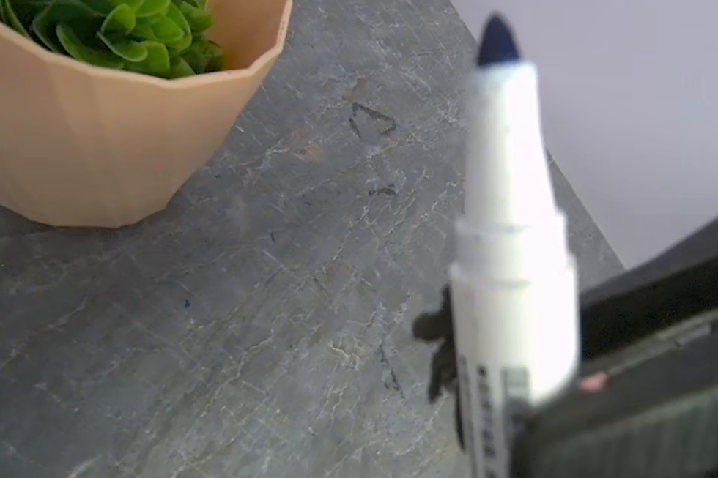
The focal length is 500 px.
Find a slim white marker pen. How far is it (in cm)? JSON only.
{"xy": [499, 353], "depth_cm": 5.6}
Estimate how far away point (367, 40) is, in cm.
44.4
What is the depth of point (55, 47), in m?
0.163
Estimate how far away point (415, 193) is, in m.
0.401
